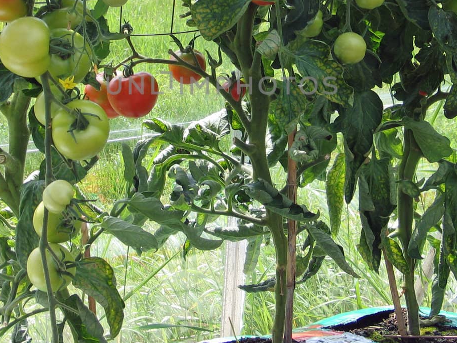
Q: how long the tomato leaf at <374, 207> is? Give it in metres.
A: 0.15 meters
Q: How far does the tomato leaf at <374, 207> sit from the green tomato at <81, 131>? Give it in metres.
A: 0.55 meters
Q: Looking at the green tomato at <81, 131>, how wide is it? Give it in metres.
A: 0.06 meters
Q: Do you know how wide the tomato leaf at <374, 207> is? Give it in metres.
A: 0.05 meters
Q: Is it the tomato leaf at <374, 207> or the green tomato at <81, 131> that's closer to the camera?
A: The green tomato
